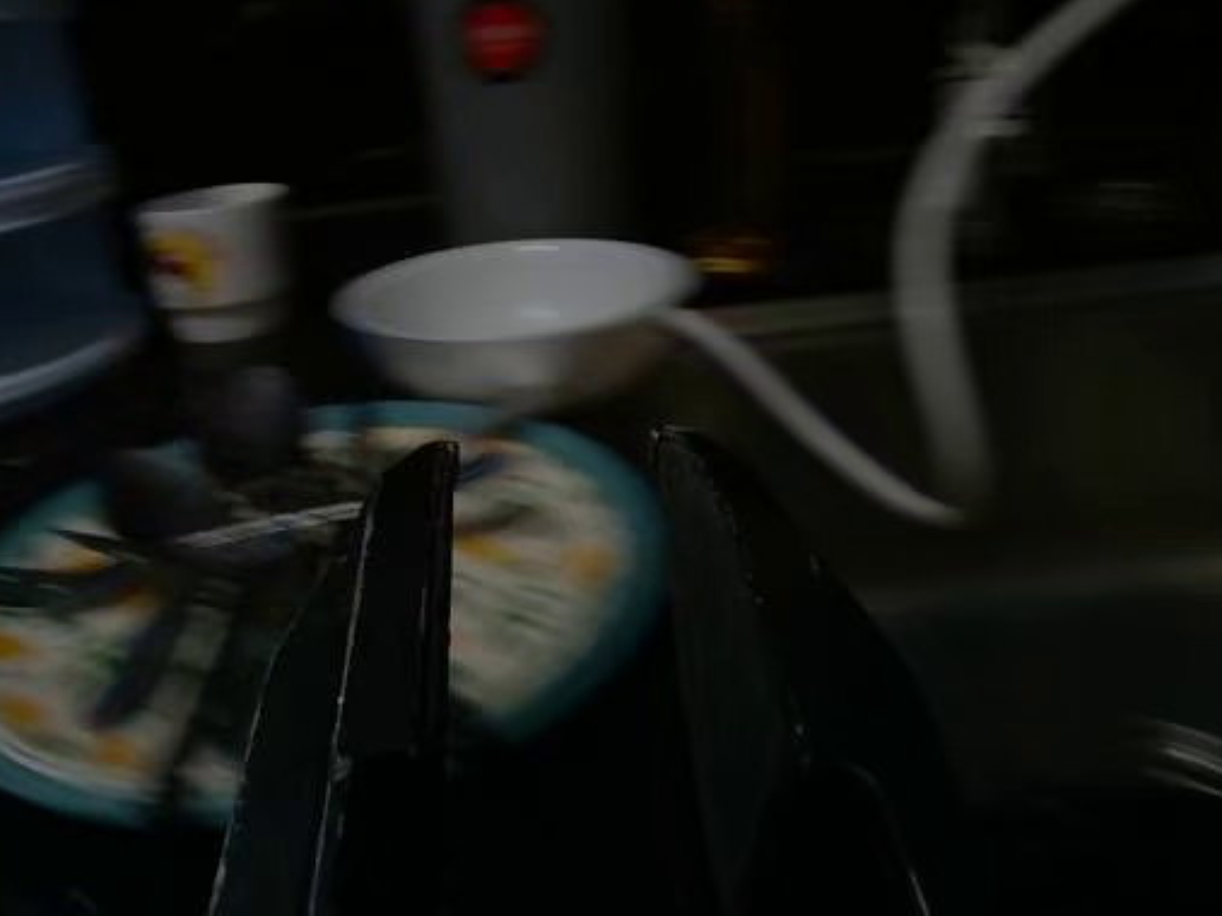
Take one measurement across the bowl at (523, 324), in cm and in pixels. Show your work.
Actual size ≈ 13.6 cm
Edges: (343, 324), (654, 324)
Size in pixels = 654 - 343 = 311 px
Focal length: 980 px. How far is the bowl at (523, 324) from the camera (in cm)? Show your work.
Distance from the camera = focal length × actual size / size in pixels = 980 × 13.6 / 311 = 42.9 cm
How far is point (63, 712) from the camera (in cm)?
24.3
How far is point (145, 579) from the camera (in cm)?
29.7
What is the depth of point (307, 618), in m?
0.08
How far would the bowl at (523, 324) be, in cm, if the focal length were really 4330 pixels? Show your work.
Distance from the camera = focal length × actual size / size in pixels = 4330 × 13.6 / 311 = 189.4 cm
